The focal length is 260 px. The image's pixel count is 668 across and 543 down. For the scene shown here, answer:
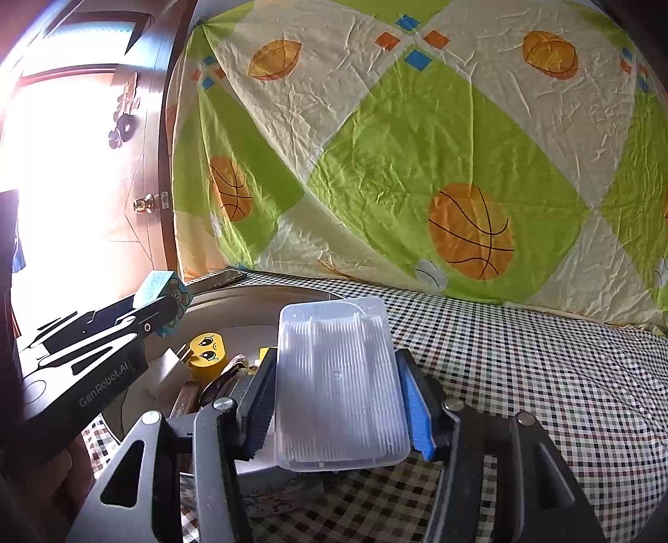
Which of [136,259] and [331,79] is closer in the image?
[331,79]

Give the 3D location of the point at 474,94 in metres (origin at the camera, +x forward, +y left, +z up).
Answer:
(0.281, -0.221, 0.311)

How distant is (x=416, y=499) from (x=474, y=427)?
0.121 meters

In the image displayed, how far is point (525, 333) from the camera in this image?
0.311 metres

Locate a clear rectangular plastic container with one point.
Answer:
(340,384)

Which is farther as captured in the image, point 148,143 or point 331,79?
point 148,143

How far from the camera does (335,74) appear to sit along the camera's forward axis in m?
0.351

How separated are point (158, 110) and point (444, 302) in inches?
37.19

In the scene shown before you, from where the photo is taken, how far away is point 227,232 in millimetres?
575

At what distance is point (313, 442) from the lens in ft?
0.284

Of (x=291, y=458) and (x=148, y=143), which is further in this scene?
(x=148, y=143)

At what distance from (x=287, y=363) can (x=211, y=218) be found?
60.5 centimetres

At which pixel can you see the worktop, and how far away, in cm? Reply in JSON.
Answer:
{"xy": [522, 376], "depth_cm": 23.0}

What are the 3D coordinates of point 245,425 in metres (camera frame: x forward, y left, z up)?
(0.068, 0.029, -0.043)

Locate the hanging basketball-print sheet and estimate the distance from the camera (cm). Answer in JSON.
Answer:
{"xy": [418, 146], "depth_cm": 35.3}

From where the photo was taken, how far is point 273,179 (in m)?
0.492

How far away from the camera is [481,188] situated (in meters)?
0.336

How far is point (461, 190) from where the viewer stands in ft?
1.154

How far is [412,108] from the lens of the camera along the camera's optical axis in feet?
1.088

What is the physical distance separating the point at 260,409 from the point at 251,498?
79mm
